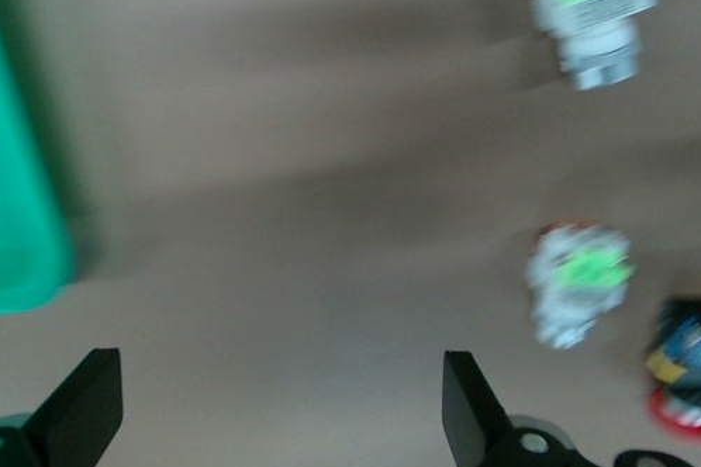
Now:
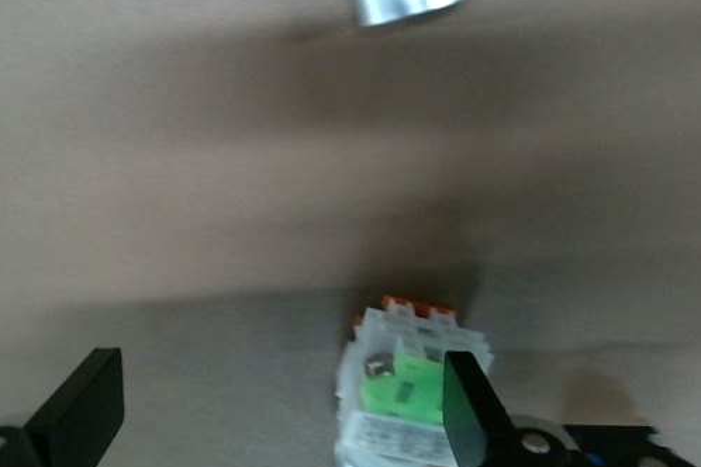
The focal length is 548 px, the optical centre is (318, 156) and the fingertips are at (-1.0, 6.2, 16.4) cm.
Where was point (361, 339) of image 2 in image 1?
[548, 249]
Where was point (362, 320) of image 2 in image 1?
[548, 238]
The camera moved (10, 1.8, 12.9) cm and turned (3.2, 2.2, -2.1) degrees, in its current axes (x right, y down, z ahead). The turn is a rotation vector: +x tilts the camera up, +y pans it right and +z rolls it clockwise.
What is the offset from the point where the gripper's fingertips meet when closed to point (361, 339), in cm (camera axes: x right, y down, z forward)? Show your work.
In image 1: (548, 249)
Lens distortion: small
Without the rotation = (548, 249) rotated by (-3.2, -2.2, 2.1) degrees = (522, 287)
Disparity in x = 522 - 361 = 161 px
Pixels from centre = 522 - 318 = 204 px
Depth = (focal length · move right - pixels from centre · move ahead) / disparity = (548 · 10 - 204 · 12.9) / 161 = (5480 - 2631.6) / 161 = 2848.4 / 161 = 17.7 cm
Right of the camera = (x - centre x) · depth / focal length = (361 - 318) · 17.7 / 548 = 1.4 cm
Down from the camera = (y - centre y) · depth / focal length = (339 - 156) · 17.7 / 548 = 5.9 cm
From the fingertips = (right, down, depth) - fingertips = (1.4, 5.9, 17.7) - (-1.0, 6.2, 16.4) = (2.4, -0.3, 1.3) cm
Would the fingertips close on that exact spot? maybe
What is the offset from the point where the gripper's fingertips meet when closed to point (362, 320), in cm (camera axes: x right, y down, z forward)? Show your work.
In image 1: (548, 238)
Lens distortion: small
Without the rotation = (548, 238) rotated by (-3.2, -2.2, 2.1) degrees = (522, 276)
Disparity in x = 522 - 362 = 160 px
Pixels from centre = 522 - 318 = 204 px
Depth = (focal length · move right - pixels from centre · move ahead) / disparity = (548 · 10 - 204 · 12.9) / 160 = (5480 - 2631.6) / 160 = 2848.4 / 160 = 17.8 cm
Right of the camera = (x - centre x) · depth / focal length = (362 - 318) · 17.8 / 548 = 1.4 cm
Down from the camera = (y - centre y) · depth / focal length = (320 - 156) · 17.8 / 548 = 5.3 cm
From the fingertips = (right, down, depth) - fingertips = (1.4, 5.3, 17.8) - (-1.0, 6.2, 16.4) = (2.4, -0.9, 1.4) cm
Would the fingertips close on that exact spot? maybe
